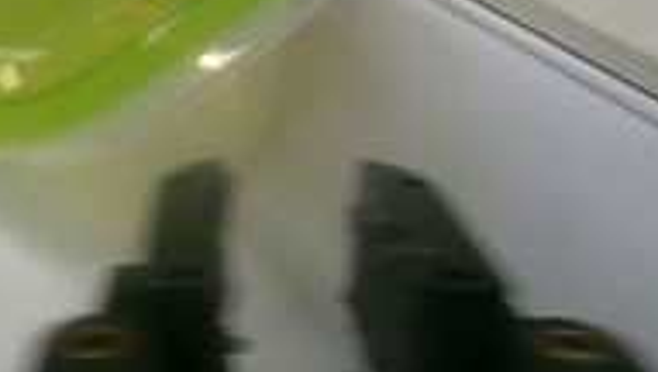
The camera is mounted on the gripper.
Q: Kindly provide the distance between the surface at 459,342 and the surface at 411,263. Give it in cm. Number only.
A: 0.9
Q: Kindly provide the distance between the surface at 101,370 and the surface at 380,315. Give it in cm. Number only.
A: 3.6
Q: Kindly provide the distance between the surface at 552,291 and the surface at 601,12. Give it in cm. Number only.
A: 6.2
Q: the depth at the surface at 101,370? Give it in cm. Number only.
A: 6.7
Q: What depth does the camera see the surface at 459,342 at? Give it in cm. Number only.
A: 7.9
Q: Can you tell how far the surface at 601,12 is from the camera? Give it in cm. Number only.
A: 16.7
